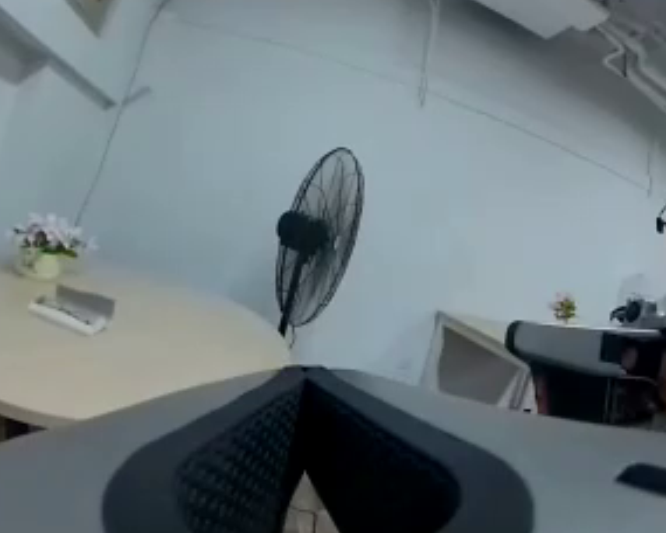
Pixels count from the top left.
relative depth point (190, 239) wrt the round beige table seen at (134, 358) - 4.4 feet
farther item, point (146, 450) vs the little flower pot seen at (43, 248) - the little flower pot seen at (43, 248)
point (216, 82) distance to camera - 6.0 feet
distance between point (223, 99) and the little flower pot seen at (43, 248) - 4.8 feet
est. distance the round beige table seen at (134, 358) to point (519, 251) - 8.7 feet
camera-to-point (564, 111) distance - 8.1 feet
